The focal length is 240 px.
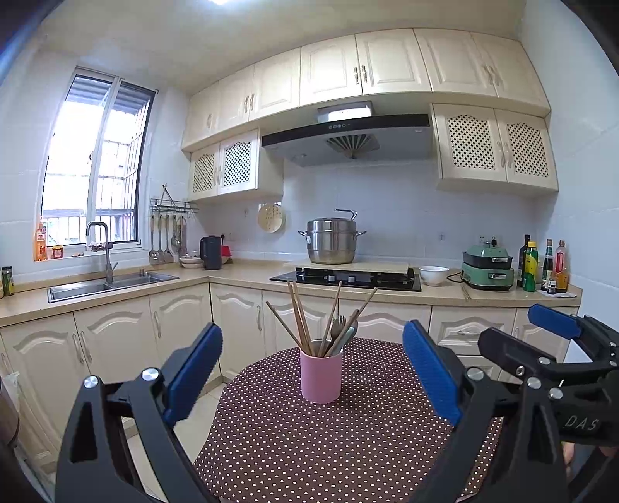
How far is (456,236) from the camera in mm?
1280

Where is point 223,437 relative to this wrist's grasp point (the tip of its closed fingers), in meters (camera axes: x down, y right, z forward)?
(0.258, -0.144, 0.158)

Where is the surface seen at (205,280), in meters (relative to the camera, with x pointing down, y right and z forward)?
(0.132, -0.643, 1.342)

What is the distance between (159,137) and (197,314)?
1423 mm

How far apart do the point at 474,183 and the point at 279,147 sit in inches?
44.23

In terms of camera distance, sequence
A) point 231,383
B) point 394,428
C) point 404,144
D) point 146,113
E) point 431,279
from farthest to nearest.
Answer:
point 146,113
point 404,144
point 431,279
point 231,383
point 394,428

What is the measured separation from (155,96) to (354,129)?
5.583 ft

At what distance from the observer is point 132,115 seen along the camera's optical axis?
4.132 ft

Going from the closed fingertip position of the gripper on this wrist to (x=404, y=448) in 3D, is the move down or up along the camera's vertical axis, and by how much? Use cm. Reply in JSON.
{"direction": "down", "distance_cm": 26.1}

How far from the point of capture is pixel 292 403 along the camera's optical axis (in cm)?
40.4

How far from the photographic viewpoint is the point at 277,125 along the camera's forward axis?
1403 millimetres

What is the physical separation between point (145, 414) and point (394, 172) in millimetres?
1598

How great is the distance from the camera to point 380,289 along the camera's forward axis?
101.9 cm

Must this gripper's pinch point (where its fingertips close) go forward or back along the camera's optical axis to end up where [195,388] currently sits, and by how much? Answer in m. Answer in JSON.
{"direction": "back", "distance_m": 0.049}

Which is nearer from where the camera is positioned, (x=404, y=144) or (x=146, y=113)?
(x=404, y=144)

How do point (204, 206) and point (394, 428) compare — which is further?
point (204, 206)

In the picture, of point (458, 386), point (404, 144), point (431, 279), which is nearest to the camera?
point (458, 386)

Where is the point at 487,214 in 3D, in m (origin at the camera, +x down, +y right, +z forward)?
(-0.277, 1.098, 1.174)

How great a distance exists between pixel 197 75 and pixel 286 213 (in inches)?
56.53

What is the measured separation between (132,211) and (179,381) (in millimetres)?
1950

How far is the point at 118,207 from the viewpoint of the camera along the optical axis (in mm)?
1334

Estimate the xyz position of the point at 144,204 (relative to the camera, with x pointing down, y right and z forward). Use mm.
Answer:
(-408, -1267, 1443)

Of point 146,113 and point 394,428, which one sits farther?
point 146,113

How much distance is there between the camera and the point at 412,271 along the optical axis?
118.2cm

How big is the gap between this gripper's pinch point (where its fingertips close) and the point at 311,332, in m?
1.027

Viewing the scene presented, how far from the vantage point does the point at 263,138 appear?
120.3 centimetres

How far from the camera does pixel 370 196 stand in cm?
149.0
